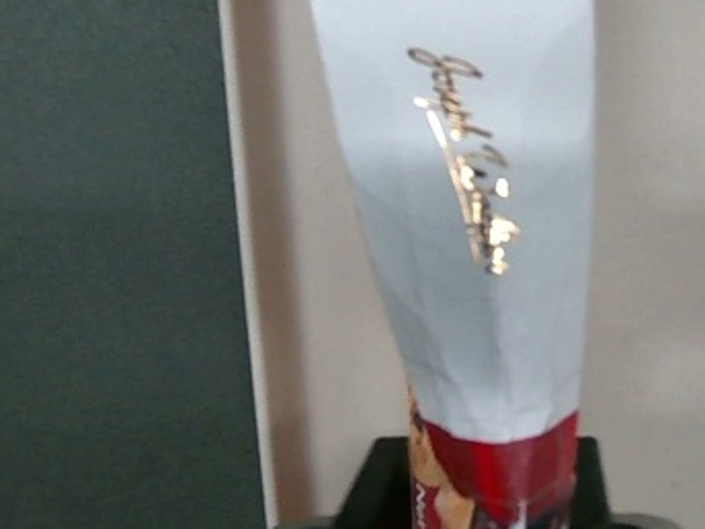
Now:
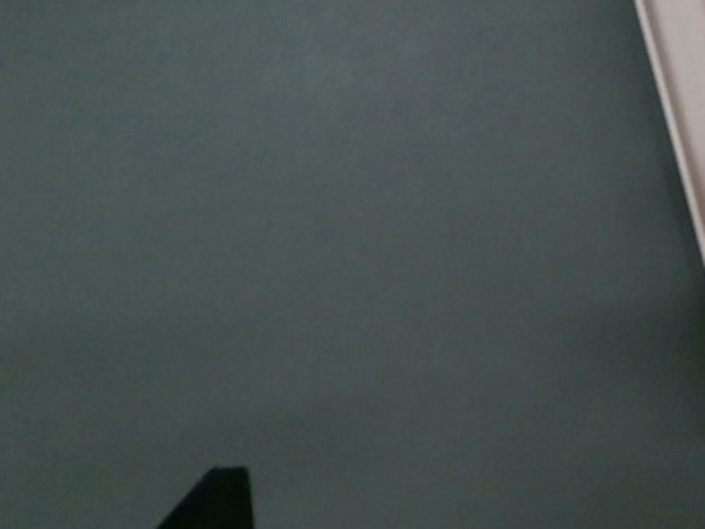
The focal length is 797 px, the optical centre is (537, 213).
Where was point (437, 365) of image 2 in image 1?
out of view
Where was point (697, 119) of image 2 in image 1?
[310, 261]
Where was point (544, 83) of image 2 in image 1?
out of view
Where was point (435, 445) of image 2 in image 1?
out of view
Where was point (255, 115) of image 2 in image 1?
out of view
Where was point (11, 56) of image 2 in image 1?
out of view
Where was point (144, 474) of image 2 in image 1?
out of view
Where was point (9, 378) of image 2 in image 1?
out of view
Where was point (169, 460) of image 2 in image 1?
out of view
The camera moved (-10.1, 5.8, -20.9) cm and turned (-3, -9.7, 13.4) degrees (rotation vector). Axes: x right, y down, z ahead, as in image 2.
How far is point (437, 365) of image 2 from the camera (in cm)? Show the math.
Match in image 1: out of view, so can't triangulate
Estimated depth ≈ 44.4 cm
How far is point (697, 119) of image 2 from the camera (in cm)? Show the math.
Match in image 1: (310, 261)
Lens distortion: small
Corrected for the turn = (310, 261) rotated by (3, 9.7, -13.4) degrees = (462, 253)
Parallax in x = 462 − 697 = -235 px
Pixels from centre = 462 − 537 = -75 px
Depth = (focal length × move right − pixels from centre × move ahead) ÷ parallax = (797 × (-10.1) − (-75) × (-20.9)) ÷ (-235) = (-8049.7 − 1567.5) ÷ (-235) = -9617.2 ÷ (-235) = 40.9 cm
